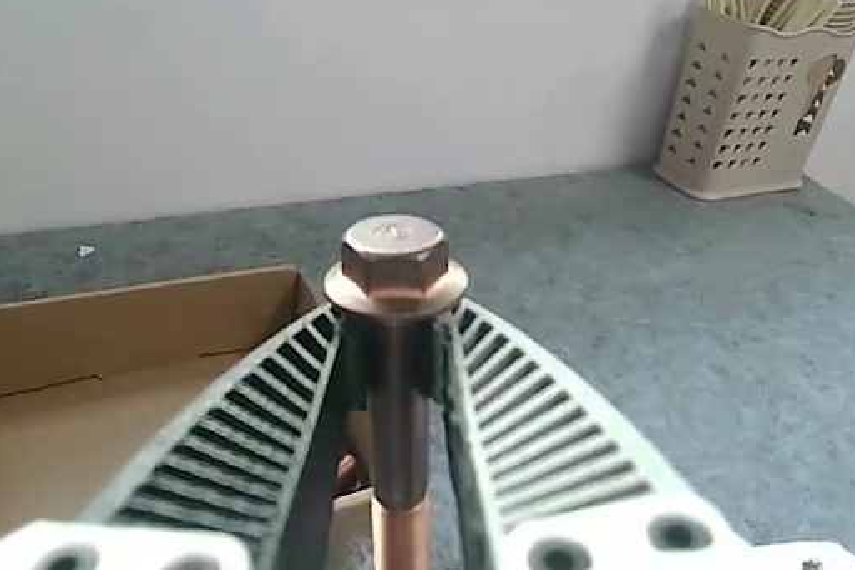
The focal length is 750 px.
### Planning a pinch grasp on the beige slotted holder: how wide is it? (in inches)
5.4 inches

### Please determine how far apart the copper bolt at x=396, y=274 and the beige slotted holder at x=748, y=89 are. (in inches)
22.5 inches

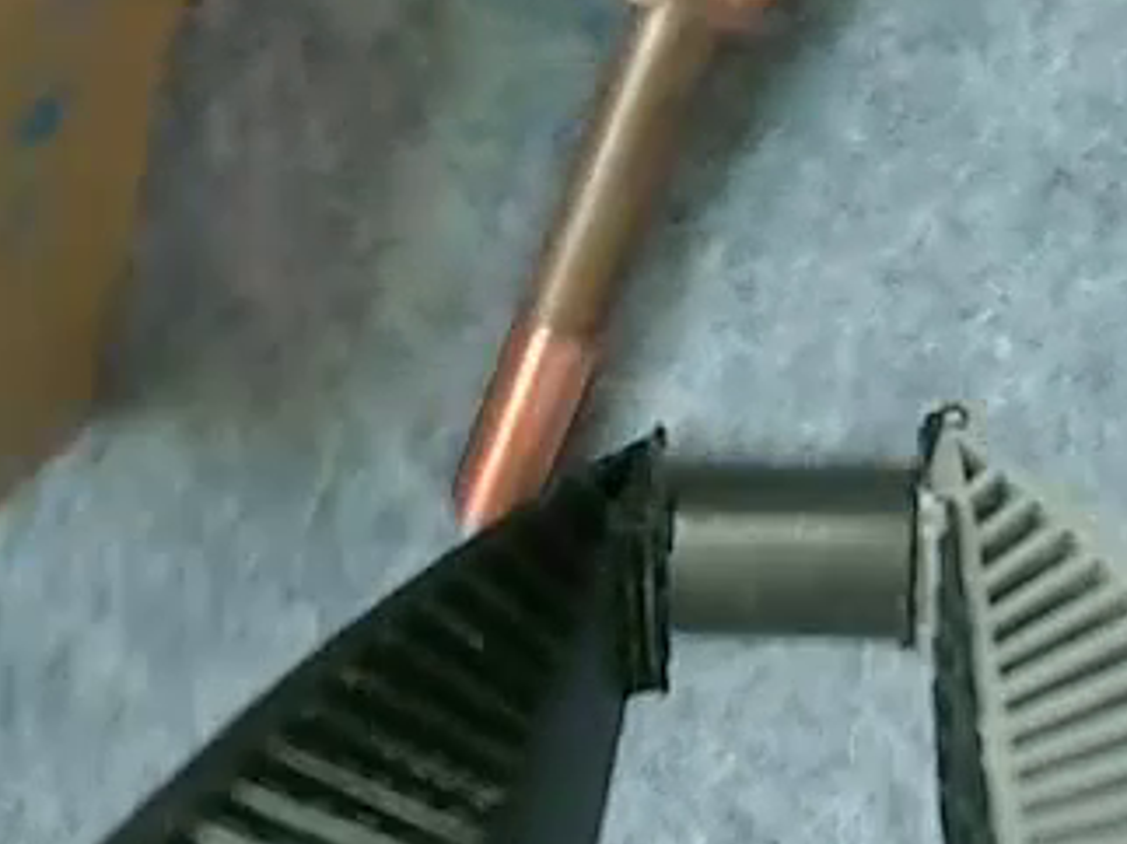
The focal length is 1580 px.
### Planning a pinch grasp on the sleeve: how wide is it? (in inches)
0.5 inches

